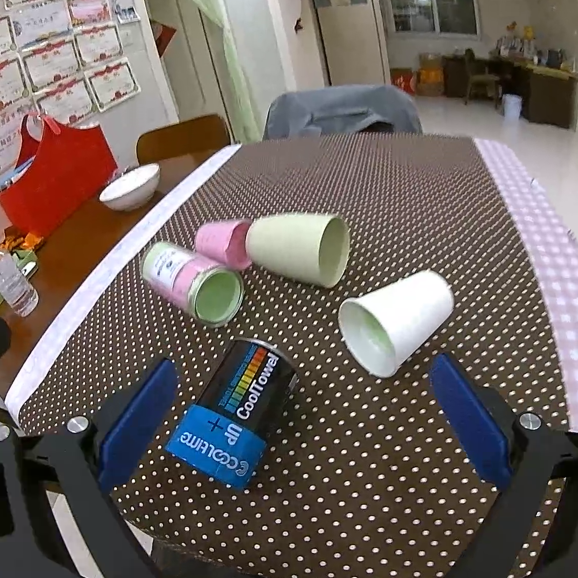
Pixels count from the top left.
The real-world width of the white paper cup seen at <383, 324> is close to 5.9 centimetres.
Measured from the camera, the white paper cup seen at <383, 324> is 22.4 centimetres away.
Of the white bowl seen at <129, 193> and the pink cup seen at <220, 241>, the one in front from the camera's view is the pink cup.
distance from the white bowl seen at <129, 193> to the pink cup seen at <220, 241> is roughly 39.1 centimetres
